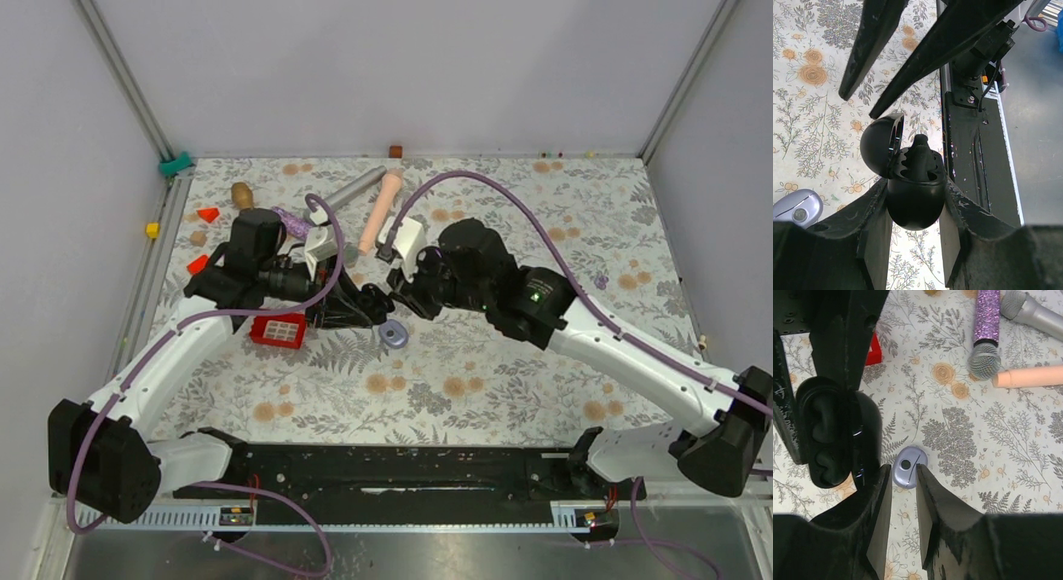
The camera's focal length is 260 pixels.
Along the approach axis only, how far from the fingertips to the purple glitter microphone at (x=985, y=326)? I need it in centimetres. That'd be 33.1 centimeters.
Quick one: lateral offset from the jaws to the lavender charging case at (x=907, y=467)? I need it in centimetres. Something like 0.4 centimeters right.
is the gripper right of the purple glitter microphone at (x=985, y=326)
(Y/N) N
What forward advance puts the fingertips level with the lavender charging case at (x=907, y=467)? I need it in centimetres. The lavender charging case at (x=907, y=467) is 12.8 centimeters ahead.
